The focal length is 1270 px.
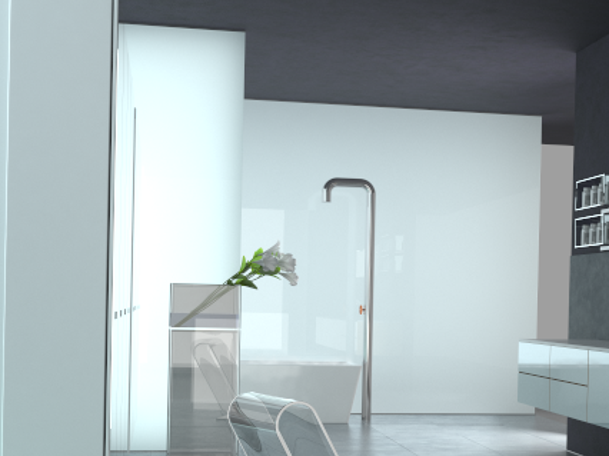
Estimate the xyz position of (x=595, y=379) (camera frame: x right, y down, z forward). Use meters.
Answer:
(2.08, 1.08, 8.89)

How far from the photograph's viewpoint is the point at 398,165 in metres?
15.7

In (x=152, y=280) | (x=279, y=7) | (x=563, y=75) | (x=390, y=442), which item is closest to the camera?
(x=279, y=7)

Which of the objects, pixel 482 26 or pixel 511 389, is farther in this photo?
pixel 511 389

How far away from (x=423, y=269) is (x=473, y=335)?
1.04 m

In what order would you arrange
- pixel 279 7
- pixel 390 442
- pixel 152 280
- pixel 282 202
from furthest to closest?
pixel 282 202 → pixel 390 442 → pixel 152 280 → pixel 279 7

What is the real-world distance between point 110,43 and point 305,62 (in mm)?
8096

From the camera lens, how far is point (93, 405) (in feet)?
16.3

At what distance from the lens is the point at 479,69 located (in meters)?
13.0

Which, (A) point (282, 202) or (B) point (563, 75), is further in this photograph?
(A) point (282, 202)

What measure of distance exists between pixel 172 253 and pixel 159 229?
24cm

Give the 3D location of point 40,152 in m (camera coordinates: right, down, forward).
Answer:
(-1.00, -0.28, 5.01)

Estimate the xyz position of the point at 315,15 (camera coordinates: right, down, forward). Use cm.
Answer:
(10, -179, 1092)

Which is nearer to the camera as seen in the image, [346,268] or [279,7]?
[279,7]

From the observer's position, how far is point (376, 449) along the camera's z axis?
11699 millimetres

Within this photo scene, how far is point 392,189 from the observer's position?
15643 mm

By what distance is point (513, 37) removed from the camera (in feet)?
37.6

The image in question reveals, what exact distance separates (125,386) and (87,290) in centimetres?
202

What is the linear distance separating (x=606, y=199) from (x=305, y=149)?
5853 millimetres

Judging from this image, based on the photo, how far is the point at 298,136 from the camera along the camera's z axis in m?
15.5

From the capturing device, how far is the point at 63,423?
4961mm

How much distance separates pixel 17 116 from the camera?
16.4 feet

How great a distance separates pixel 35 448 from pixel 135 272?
4042mm
